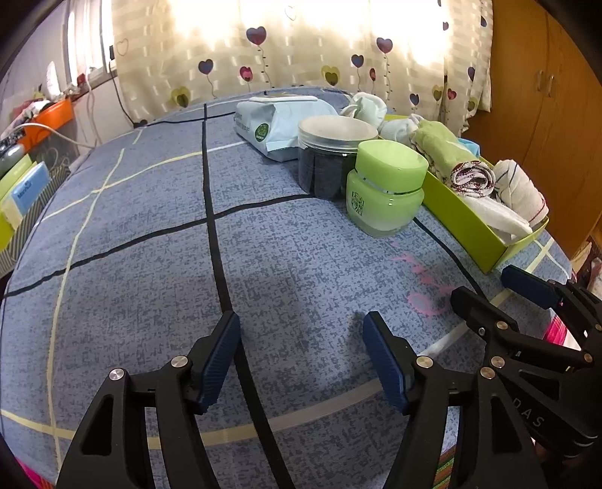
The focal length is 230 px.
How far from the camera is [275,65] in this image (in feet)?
1.638

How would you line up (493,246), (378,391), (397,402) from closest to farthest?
(397,402) → (378,391) → (493,246)

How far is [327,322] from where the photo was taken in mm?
123

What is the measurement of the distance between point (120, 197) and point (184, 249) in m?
0.155

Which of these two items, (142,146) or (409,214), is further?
(142,146)

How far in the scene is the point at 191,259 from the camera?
152 mm

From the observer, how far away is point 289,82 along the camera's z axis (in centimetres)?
54.1

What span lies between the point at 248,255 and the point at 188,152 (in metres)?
0.228

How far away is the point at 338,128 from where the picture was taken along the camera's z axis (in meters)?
0.170

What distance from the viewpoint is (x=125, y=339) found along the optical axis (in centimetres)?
10.8

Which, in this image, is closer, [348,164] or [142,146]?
[348,164]

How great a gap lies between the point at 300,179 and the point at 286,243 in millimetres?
77

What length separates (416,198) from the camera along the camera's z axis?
0.478ft

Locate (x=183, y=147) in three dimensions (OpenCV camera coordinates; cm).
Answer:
(-17.5, -16.3, 29.0)

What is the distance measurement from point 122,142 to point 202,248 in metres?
0.473

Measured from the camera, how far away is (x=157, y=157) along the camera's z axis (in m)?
0.277

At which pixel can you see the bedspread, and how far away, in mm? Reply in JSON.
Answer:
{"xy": [151, 263], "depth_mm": 149}

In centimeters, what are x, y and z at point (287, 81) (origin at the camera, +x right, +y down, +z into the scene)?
(-3.7, -50.8, 53.7)
